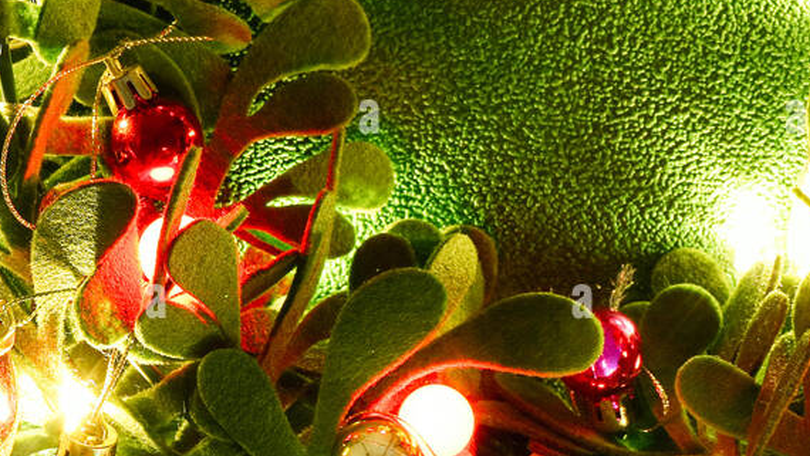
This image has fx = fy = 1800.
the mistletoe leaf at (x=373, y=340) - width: 2cm.
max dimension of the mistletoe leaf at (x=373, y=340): 5cm.
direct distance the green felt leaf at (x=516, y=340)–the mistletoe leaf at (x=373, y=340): 3cm.
